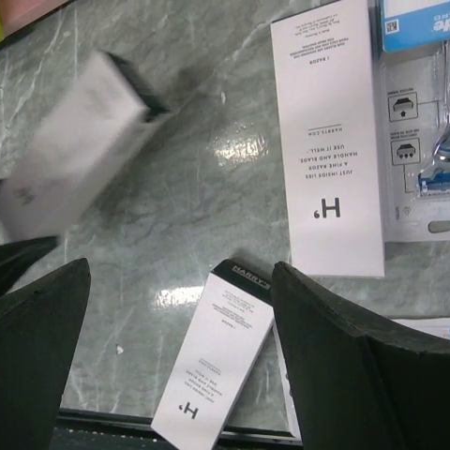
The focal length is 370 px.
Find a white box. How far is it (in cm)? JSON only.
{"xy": [231, 325], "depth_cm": 27.5}
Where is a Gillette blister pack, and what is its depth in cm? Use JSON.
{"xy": [432, 80], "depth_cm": 22.4}
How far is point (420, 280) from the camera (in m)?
0.244
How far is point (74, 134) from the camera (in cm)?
25.4
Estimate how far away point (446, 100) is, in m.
0.210
